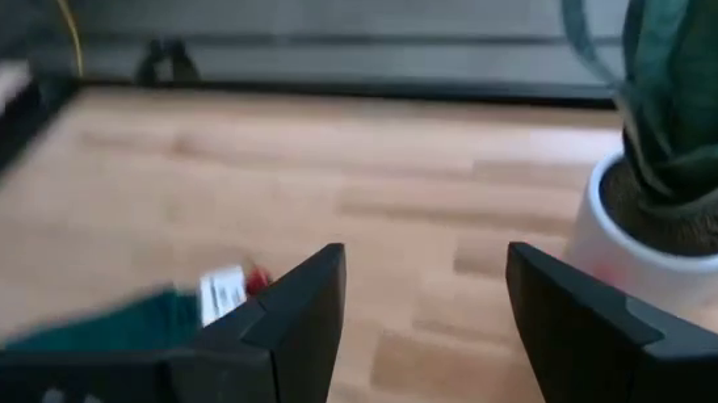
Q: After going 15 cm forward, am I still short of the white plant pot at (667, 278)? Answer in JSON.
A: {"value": false}
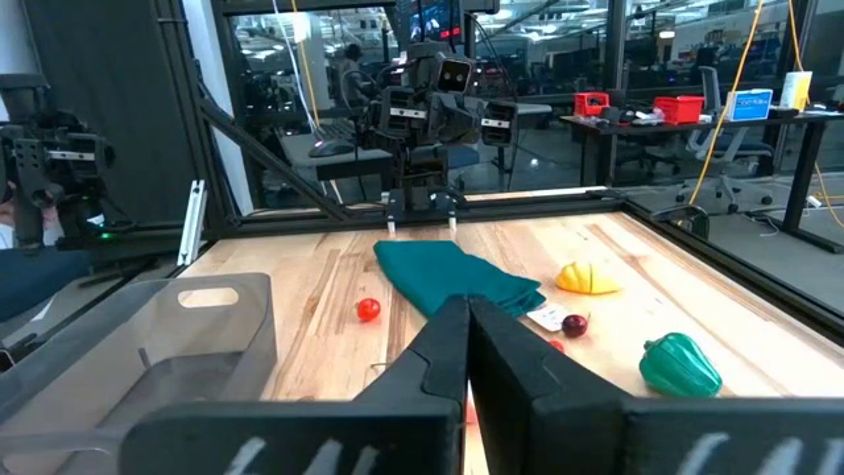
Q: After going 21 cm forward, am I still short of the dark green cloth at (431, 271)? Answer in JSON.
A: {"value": true}
